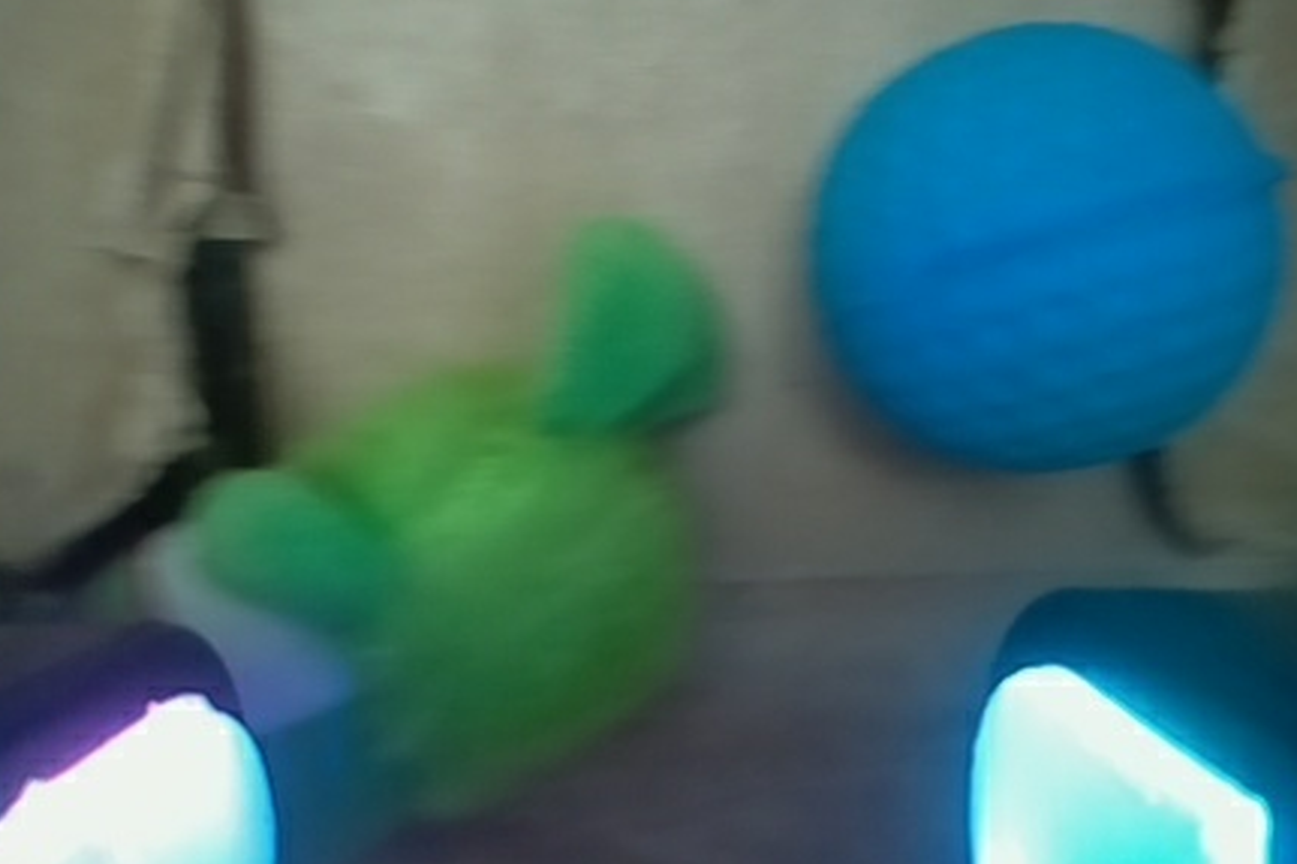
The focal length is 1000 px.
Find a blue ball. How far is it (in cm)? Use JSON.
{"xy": [1054, 227], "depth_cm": 7.5}
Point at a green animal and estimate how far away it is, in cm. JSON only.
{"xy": [485, 537], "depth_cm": 8.1}
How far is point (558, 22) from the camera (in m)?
0.106
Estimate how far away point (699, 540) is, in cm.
11.6
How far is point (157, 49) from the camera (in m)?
0.105
